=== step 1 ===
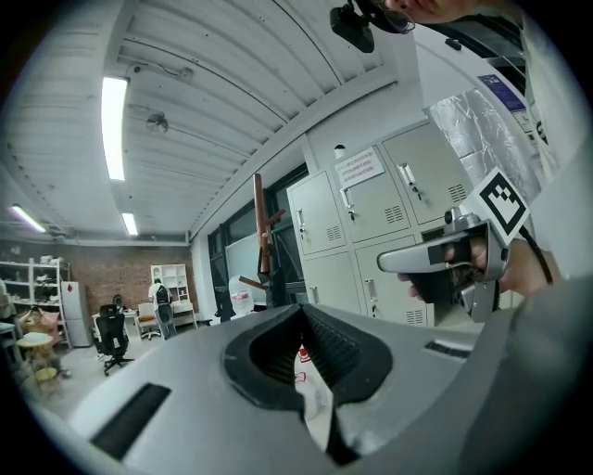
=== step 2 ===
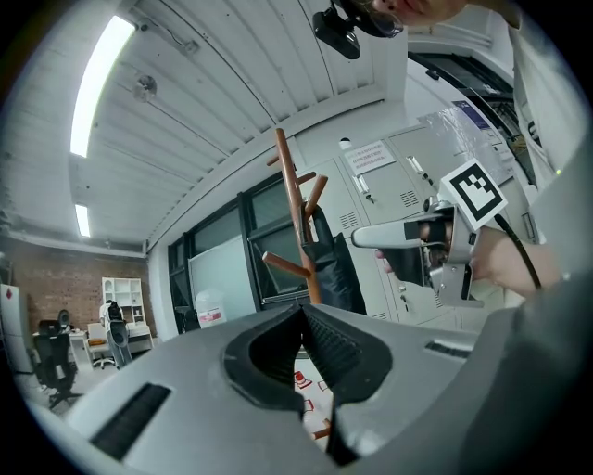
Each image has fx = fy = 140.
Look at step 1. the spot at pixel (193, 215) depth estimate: 290 cm
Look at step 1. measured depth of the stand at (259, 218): 47 cm
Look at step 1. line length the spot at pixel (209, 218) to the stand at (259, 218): 295 cm
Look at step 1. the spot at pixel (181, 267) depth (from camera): 342 cm
